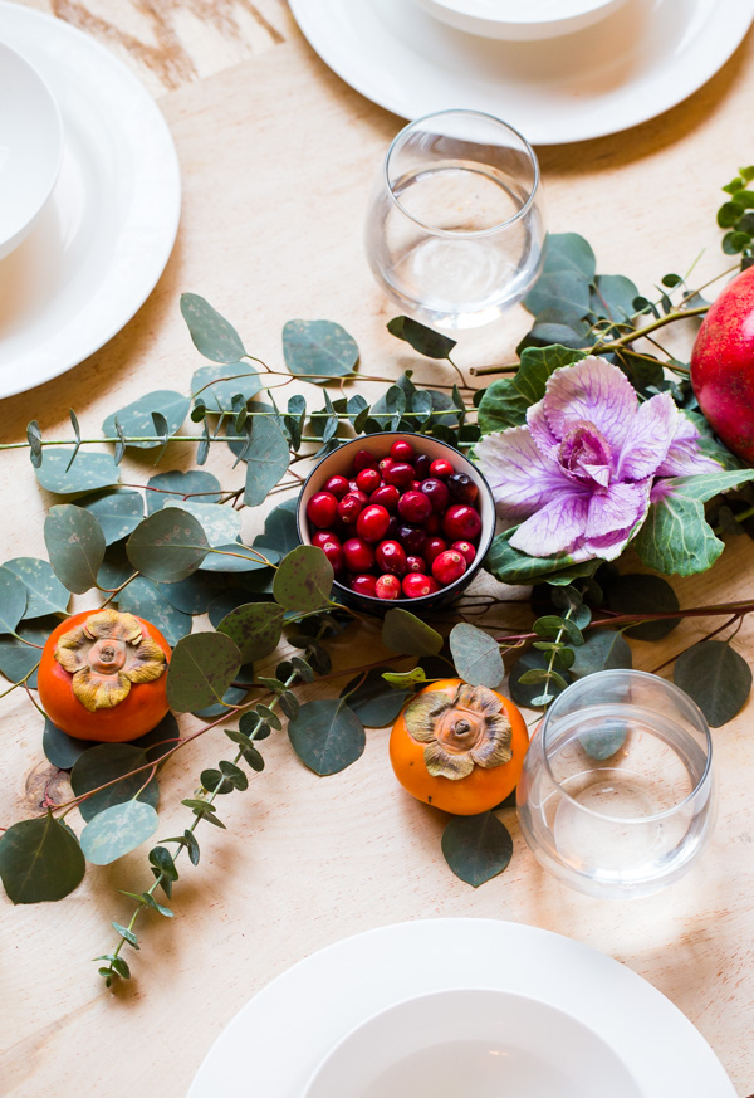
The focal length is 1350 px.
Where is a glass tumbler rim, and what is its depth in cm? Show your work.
Pixel: (669, 691)
Opposite edges: (543, 718), (710, 769)
Size in the image = √((710 − 543)² + (769 − 718)²) = 175 px
Physical size ≈ 8.3 cm
Distance = focal length × physical size ÷ size in the image = 1350 × 8.3 ÷ 175 = 64.0 cm
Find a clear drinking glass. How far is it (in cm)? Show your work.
Pixel: (618, 784)
Opposite edges: (601, 894), (633, 671)
Size in the image = √((633 − 601)² + (894 − 671)²) = 225 px
Physical size ≈ 10.9 cm
Distance = focal length × physical size ÷ size in the image = 1350 × 10.9 ÷ 225 = 65.4 cm
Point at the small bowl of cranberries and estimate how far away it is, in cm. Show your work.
Pixel: (397, 520)
Opposite edges: (302, 489), (488, 547)
Size in the image = √((488 − 302)² + (547 − 489)²) = 195 px
Physical size ≈ 9.9 cm
Distance = focal length × physical size ÷ size in the image = 1350 × 9.9 ÷ 195 = 68.5 cm
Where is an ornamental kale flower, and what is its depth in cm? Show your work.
Pixel: (587, 462)
Opposite edges: (502, 517), (675, 406)
Size in the image = √((675 − 502)² + (517 − 406)²) = 206 px
Physical size ≈ 10.4 cm
Distance = focal length × physical size ÷ size in the image = 1350 × 10.4 ÷ 206 = 68.2 cm
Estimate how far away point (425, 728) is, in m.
0.66
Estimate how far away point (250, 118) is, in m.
0.85
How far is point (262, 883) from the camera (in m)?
0.67
